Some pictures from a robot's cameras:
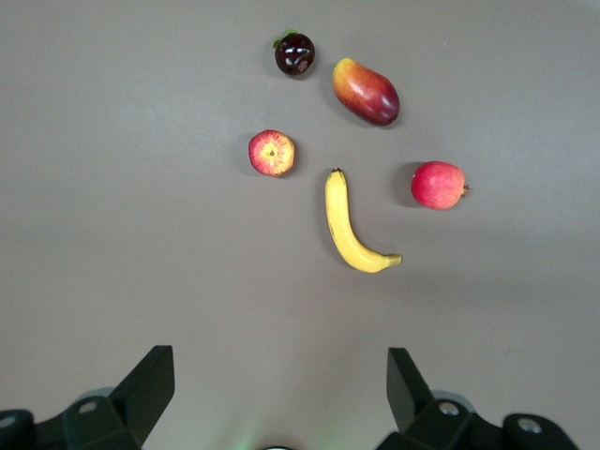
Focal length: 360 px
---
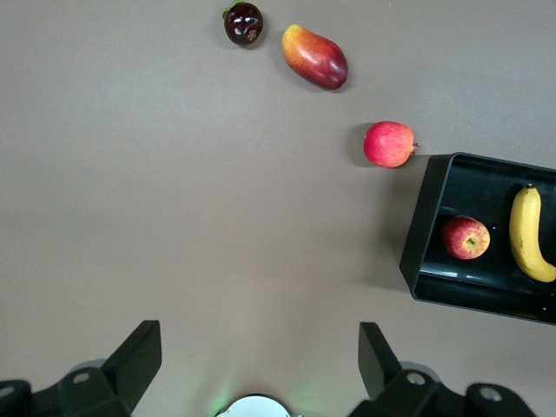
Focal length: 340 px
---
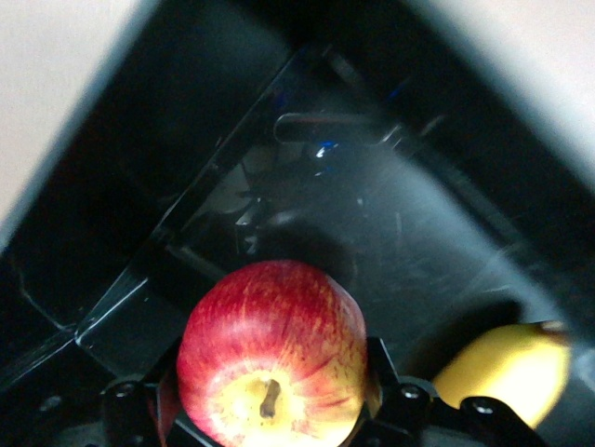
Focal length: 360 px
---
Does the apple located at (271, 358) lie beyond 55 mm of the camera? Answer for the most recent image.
Yes.
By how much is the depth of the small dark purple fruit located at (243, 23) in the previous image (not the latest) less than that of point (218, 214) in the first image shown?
124 mm.
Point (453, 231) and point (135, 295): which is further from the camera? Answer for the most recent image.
Point (135, 295).
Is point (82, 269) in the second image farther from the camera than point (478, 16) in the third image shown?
Yes.
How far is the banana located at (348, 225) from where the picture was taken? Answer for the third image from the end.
597 mm.
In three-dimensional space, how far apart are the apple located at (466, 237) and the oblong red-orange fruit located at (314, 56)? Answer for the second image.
381 mm.
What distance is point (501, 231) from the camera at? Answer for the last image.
174 mm.
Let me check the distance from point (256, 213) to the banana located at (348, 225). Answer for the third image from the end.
160 mm.
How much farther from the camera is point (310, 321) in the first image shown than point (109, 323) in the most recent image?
447 mm.
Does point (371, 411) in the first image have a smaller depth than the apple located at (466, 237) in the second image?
No.
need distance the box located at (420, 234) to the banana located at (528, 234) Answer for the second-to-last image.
200 mm.
